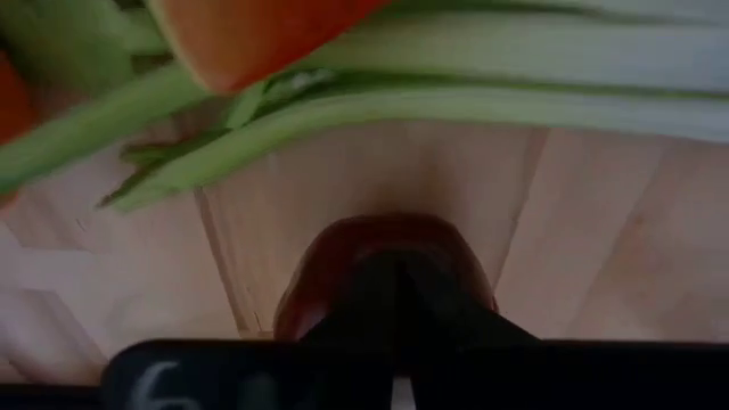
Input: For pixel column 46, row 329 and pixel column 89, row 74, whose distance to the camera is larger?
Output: pixel column 46, row 329
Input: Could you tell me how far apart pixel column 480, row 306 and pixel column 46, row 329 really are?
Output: approximately 245 millimeters
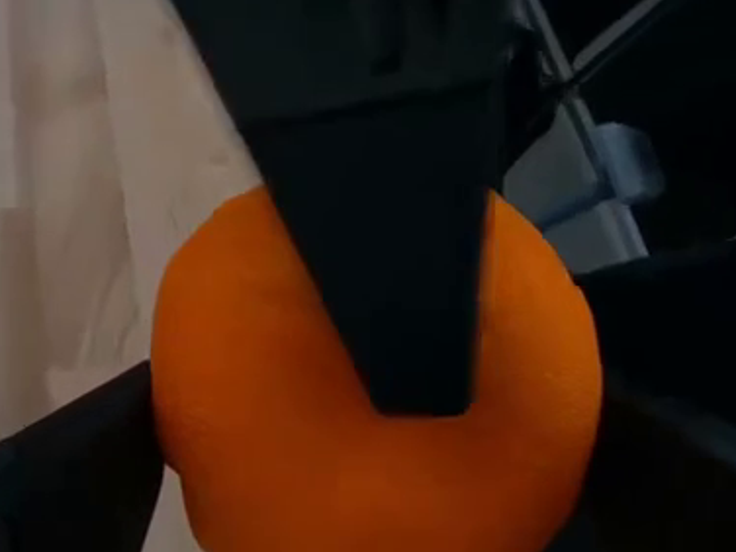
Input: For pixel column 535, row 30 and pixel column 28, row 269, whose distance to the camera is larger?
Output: pixel column 535, row 30
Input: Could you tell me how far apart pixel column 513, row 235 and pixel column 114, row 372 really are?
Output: approximately 248 millimeters
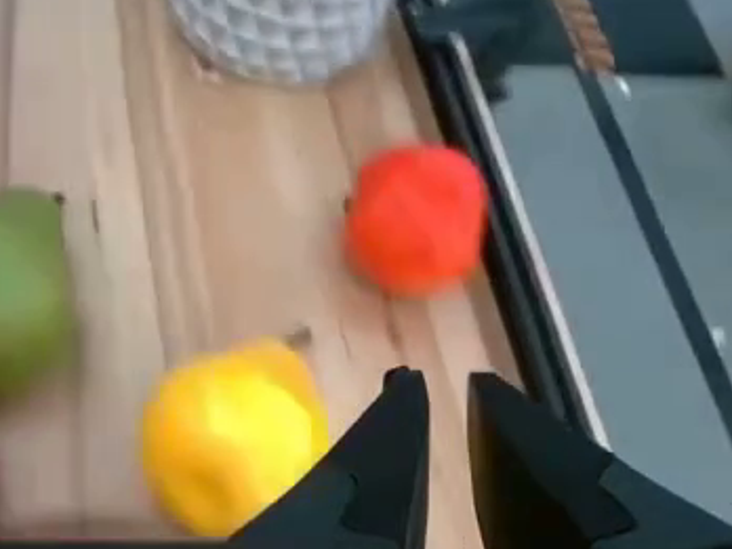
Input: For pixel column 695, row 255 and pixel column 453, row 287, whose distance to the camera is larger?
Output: pixel column 695, row 255
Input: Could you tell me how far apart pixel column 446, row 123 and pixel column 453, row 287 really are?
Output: approximately 107 millimeters
